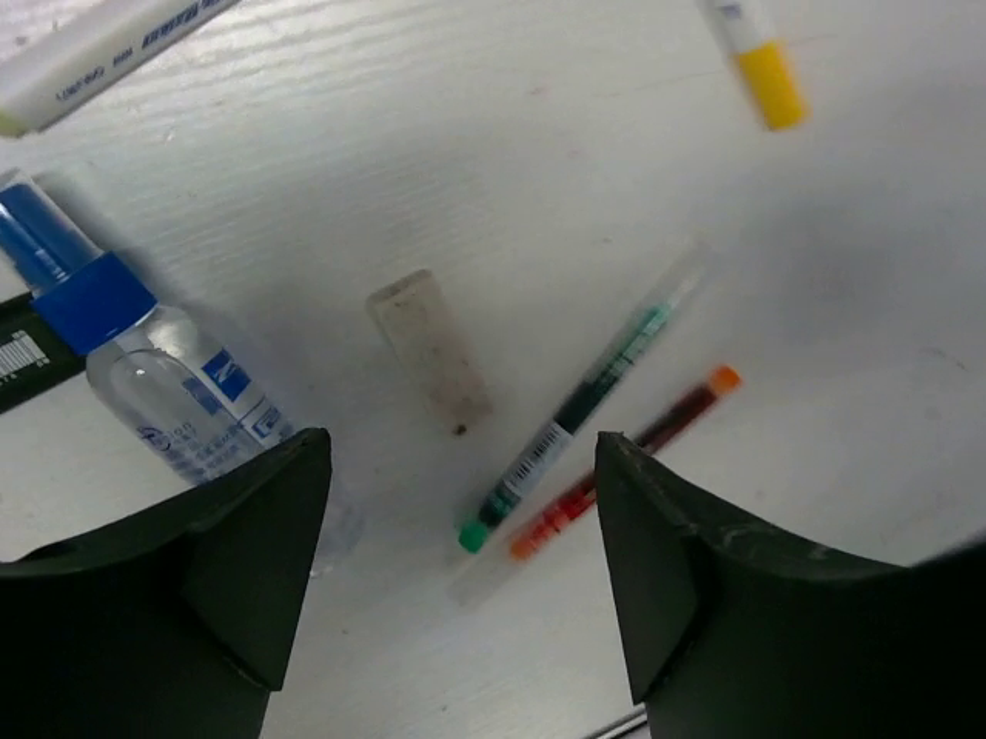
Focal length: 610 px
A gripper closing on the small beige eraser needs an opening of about 20mm.
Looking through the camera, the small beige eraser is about 183mm away.
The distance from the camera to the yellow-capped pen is 188mm.
